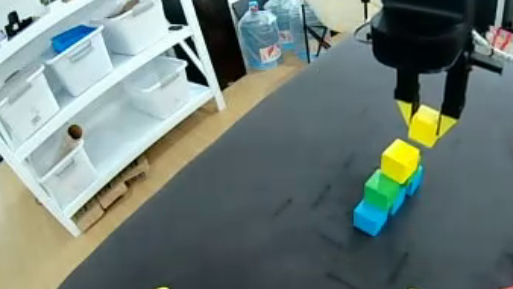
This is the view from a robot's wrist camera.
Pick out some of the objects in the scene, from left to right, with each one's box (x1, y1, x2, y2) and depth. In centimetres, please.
1. white metal shelf: [14, 27, 191, 160]; 128.1 cm
2. white storage bin: [39, 140, 97, 207]; 127.9 cm
3. white storage bin: [46, 26, 112, 96]; 112.5 cm
4. white metal shelf: [64, 82, 214, 216]; 155.5 cm
5. white storage bin: [124, 56, 190, 119]; 151.1 cm
6. blue cube: [352, 201, 387, 237]; 34.6 cm
7. green cube: [363, 170, 401, 211]; 32.9 cm

